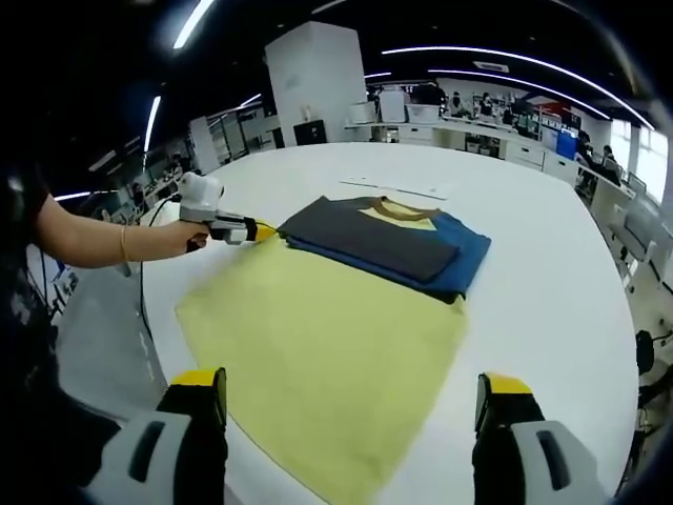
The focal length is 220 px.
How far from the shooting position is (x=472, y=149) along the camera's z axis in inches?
137.04

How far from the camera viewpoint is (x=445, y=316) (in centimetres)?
21.4

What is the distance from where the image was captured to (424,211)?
38.7 cm

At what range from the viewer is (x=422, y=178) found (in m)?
0.534

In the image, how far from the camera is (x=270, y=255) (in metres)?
0.349

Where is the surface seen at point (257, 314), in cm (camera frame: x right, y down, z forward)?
(-11.3, 5.5, 26.0)

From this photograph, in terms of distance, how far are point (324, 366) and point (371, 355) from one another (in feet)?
0.152

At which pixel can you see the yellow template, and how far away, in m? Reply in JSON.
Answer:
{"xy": [315, 368], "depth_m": 0.197}

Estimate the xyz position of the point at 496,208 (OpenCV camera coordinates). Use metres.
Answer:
(0.315, -0.129, 0.379)

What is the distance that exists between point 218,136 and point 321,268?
6.121 m

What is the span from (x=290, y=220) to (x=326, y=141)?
2.614 metres

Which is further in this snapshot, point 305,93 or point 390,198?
point 305,93

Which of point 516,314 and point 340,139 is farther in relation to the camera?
point 340,139

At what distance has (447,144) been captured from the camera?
7.191ft

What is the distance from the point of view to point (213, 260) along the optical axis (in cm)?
37.9

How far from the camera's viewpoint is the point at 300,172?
0.742 meters

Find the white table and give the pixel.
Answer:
(547, 284)

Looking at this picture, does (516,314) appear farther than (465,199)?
No

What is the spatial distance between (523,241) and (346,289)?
311 millimetres
